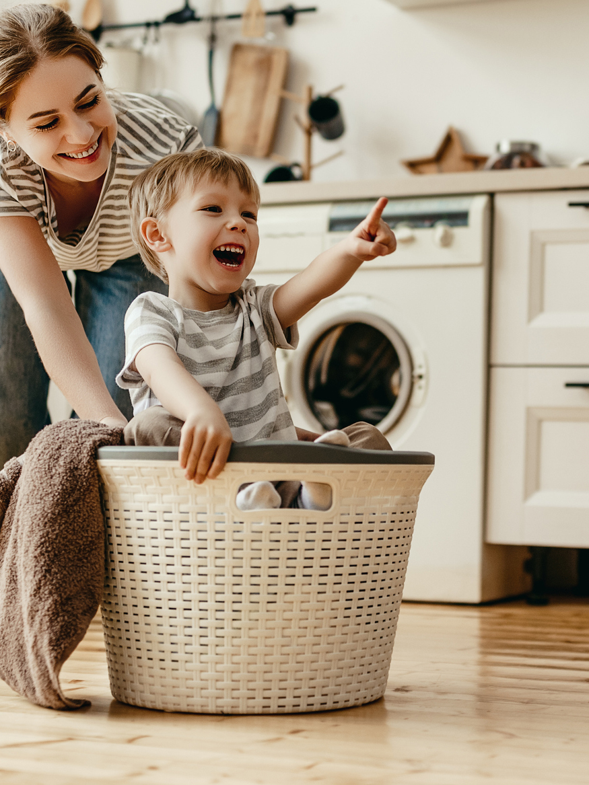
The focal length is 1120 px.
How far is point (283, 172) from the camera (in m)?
2.566
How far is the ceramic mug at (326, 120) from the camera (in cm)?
264.1
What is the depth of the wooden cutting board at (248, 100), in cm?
283.0
